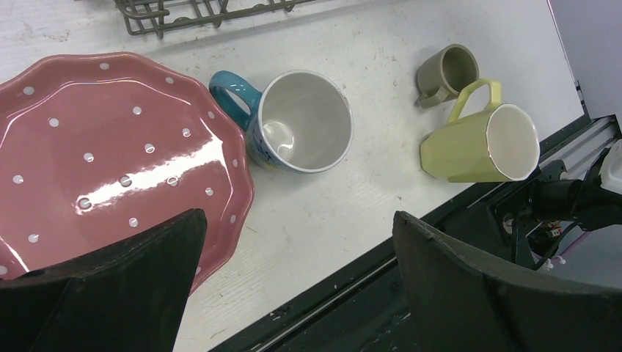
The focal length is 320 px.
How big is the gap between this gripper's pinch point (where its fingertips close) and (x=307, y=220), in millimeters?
208

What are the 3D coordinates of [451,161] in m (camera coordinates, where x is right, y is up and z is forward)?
(0.166, 0.021, 0.368)

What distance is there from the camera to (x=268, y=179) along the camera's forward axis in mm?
342

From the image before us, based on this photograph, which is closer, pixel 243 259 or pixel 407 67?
pixel 243 259

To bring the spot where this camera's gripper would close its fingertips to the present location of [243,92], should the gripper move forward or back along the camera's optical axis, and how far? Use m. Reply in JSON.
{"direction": "forward", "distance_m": 0.098}

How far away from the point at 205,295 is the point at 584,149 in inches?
27.59

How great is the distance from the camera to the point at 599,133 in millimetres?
614

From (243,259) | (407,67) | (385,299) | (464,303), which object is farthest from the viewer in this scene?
(407,67)

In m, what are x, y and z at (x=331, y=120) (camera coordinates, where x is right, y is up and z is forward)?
(0.020, 0.053, 0.284)

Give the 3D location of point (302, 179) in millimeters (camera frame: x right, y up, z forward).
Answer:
(-7, 1, 357)

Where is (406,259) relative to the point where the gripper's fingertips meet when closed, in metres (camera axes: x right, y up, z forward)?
(0.044, -0.015, -0.022)

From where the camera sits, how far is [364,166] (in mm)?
390

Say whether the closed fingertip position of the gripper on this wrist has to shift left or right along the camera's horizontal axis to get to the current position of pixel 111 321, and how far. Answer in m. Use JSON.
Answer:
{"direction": "left", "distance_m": 0.045}

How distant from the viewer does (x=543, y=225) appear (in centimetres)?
52.6

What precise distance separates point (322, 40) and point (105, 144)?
0.261 m

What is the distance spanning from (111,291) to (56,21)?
1.011 feet

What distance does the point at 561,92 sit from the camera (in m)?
0.570

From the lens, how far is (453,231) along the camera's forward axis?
442mm

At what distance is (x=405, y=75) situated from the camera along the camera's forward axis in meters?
0.427

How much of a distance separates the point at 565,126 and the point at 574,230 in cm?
18.8

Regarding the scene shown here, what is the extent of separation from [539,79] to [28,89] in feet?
2.265

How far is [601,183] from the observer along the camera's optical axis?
384 mm

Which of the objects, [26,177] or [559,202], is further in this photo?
[559,202]

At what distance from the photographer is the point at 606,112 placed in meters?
0.628

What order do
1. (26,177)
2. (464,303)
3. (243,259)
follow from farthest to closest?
(243,259) > (26,177) > (464,303)

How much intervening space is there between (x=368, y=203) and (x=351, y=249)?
0.196 ft

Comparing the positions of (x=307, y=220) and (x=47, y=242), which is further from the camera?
(x=307, y=220)
